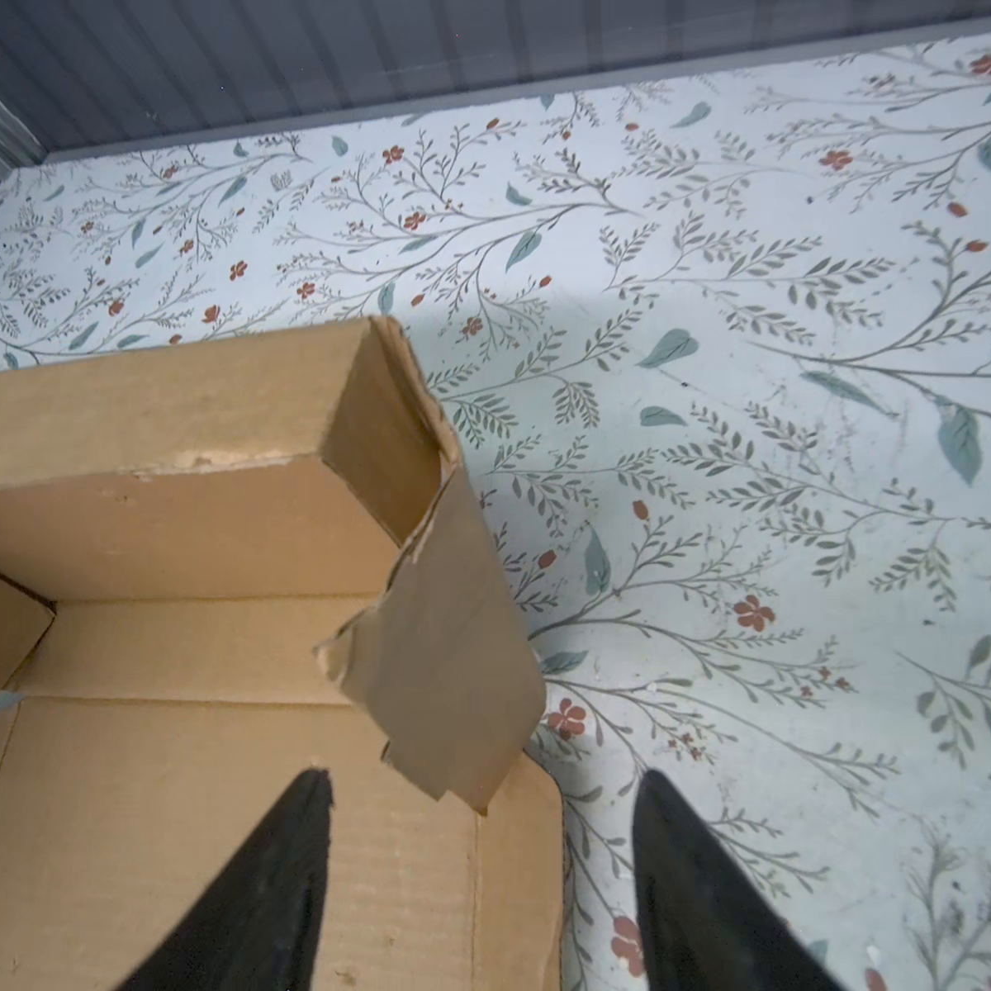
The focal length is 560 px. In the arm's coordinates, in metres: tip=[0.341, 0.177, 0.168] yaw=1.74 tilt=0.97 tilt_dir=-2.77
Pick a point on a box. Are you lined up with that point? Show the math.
Box: pixel (143, 521)
Spot straight below the gripper: (581, 794)
Gap right in the picture ~ -0.170 m
Gap up in the picture ~ 0.099 m
Picture right, in the arm's axes = (cos(yaw), sin(yaw)) = (cos(1.74), sin(1.74)) = (-0.168, 0.986)
Picture up, in the arm's axes = (-sin(yaw), cos(yaw)) = (-0.986, -0.168)
Move = gap right * picture right + gap up * picture up = -0.170 * (-0.168, 0.986) + 0.099 * (-0.986, -0.168) = (-0.069, -0.184) m
New position = tip + move = (0.341, 0.177) + (-0.069, -0.184) = (0.272, -0.007) m
Distance to move = sqrt((-0.069)**2 + (-0.184)**2) = 0.197 m
Lined up (within 0.02 m)? 0.197 >= 0.02, so no
